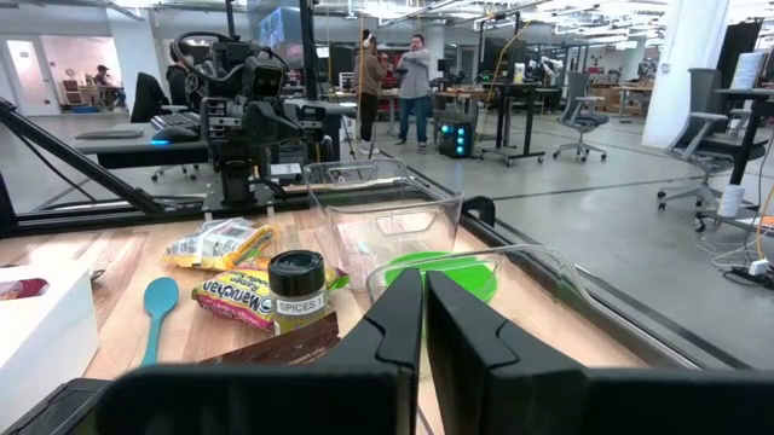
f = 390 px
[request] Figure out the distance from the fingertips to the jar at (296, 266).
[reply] around 213 millimetres
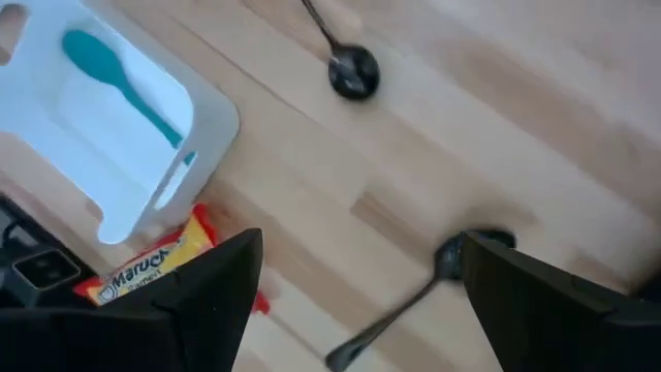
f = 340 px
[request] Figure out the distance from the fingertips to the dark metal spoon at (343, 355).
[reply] around 242 millimetres
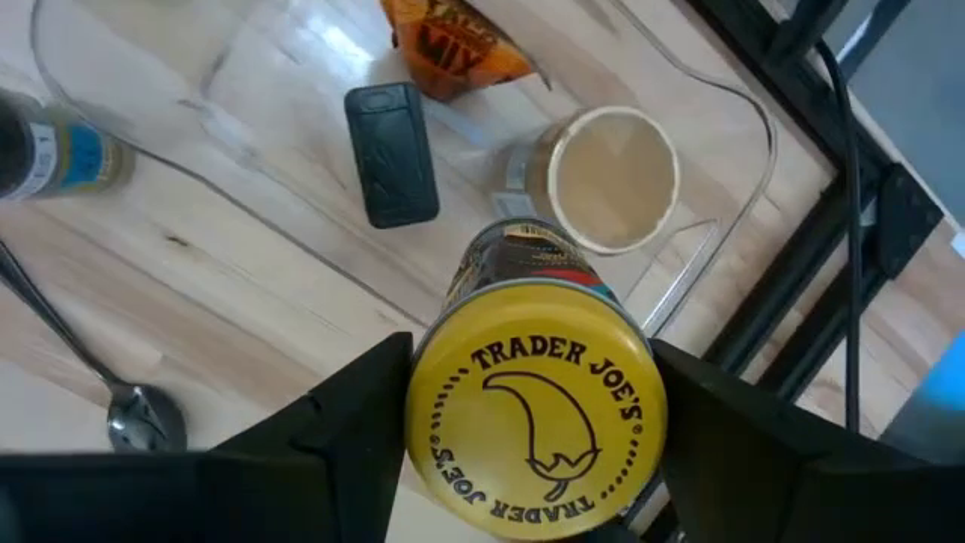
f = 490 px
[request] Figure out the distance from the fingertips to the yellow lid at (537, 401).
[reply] around 26 millimetres
